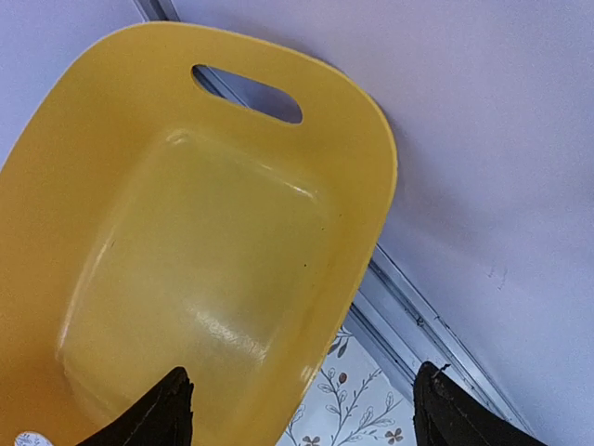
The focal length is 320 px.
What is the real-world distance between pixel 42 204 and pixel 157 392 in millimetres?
182

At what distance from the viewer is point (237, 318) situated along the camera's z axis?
21.7 cm

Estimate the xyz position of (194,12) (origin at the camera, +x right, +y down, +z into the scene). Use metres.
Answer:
(-0.092, -0.185, 0.228)

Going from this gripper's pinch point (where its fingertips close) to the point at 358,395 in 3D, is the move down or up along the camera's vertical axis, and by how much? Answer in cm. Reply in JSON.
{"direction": "down", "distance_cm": 7.3}

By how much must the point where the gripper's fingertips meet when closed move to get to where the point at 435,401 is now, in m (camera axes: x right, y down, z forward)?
(0.038, -0.001, -0.019)

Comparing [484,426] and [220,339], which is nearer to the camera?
[484,426]

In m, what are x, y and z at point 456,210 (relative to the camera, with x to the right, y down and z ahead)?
(0.069, -0.005, 0.126)

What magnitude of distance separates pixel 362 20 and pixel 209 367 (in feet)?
0.76

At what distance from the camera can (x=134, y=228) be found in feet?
0.78

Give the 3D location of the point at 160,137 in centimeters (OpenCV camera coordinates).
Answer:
(-12.1, -7.3, 25.1)

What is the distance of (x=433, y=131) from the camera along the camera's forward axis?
0.351ft

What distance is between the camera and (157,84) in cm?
19.6

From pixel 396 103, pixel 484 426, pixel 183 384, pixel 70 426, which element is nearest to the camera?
pixel 484 426

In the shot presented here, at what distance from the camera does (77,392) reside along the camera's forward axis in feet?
0.69

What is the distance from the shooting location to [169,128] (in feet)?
0.82

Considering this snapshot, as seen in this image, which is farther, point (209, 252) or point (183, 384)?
point (209, 252)

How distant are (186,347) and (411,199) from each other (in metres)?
0.19

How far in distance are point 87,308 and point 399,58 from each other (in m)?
0.29

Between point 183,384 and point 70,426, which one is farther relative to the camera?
point 70,426

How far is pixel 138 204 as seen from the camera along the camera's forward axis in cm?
24.2

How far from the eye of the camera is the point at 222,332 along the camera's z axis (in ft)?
0.71

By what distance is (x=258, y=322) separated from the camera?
0.706ft

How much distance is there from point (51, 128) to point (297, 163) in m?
0.18

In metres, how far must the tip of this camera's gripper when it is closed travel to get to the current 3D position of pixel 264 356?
0.13

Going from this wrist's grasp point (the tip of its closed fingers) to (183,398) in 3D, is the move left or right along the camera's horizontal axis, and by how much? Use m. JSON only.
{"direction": "left", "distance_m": 0.038}

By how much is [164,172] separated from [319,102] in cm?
15.6

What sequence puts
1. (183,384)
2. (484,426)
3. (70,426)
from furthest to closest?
1. (70,426)
2. (183,384)
3. (484,426)
